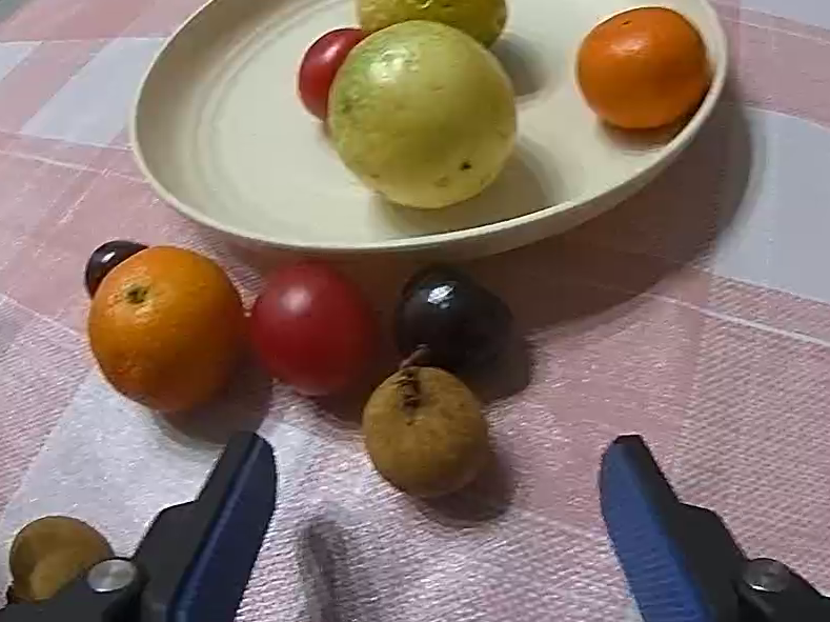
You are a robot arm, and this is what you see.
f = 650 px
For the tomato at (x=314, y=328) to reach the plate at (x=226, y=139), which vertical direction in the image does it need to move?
up
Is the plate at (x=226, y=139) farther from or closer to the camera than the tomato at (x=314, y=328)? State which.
farther
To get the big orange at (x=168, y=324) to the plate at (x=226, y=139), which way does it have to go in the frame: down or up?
up
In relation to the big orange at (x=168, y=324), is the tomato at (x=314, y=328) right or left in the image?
right
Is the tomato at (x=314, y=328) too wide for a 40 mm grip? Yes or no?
no
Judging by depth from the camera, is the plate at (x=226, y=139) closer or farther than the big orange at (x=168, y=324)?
farther
